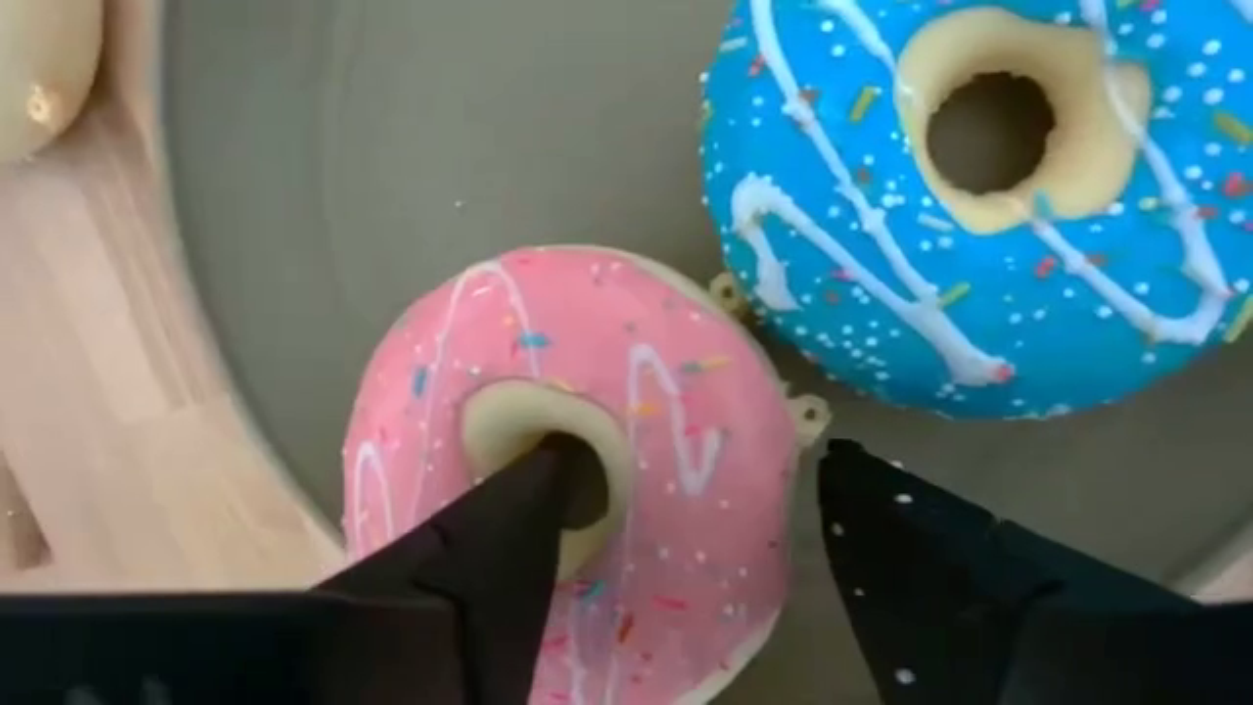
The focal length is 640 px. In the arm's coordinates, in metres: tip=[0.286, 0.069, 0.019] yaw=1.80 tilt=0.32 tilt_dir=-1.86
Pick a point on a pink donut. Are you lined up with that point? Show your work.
Pink donut: pixel (676, 519)
Spot straight below the gripper: (691, 464)
Gap right in the image ≈ 0.001 m
Gap up in the image ≈ -0.002 m
Image right, in the arm's axes = (cos(yaw), sin(yaw)) = (cos(1.80), sin(1.80)) = (-0.227, 0.974)
Image up, in the arm's axes = (-sin(yaw), cos(yaw)) = (-0.974, -0.227)
Move = gap right × image right + gap up × image up = 0.001 × (-0.227, 0.974) + (-0.002) × (-0.974, -0.227) = (0.002, 0.001) m
Goal = tip + move = (0.286, 0.069) + (0.002, 0.001) = (0.288, 0.070) m
Length of the move = √(0.002² + 0.001²) = 0.002 m
Lined up (within 0.02 m)? 0.002 < 0.02, so yes
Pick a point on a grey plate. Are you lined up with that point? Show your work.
Grey plate: pixel (372, 177)
Spot straight below the gripper: (691, 464)
Gap right in the image ≈ -0.076 m
Gap up in the image ≈ 0.050 m
Image right, in the arm's axes = (cos(yaw), sin(yaw)) = (cos(1.80), sin(1.80)) = (-0.227, 0.974)
Image up, in the arm's axes = (-sin(yaw), cos(yaw)) = (-0.974, -0.227)
Move = gap right × image right + gap up × image up = -0.076 × (-0.227, 0.974) + 0.050 × (-0.974, -0.227) = (-0.031, -0.085) m
Goal = tip + move = (0.286, 0.069) + (-0.031, -0.085) = (0.255, -0.016) m
Length of the move = √((-0.031)² + (-0.085)²) = 0.090 m
Lined up (within 0.02 m)? 0.090 ≥ 0.02, so no
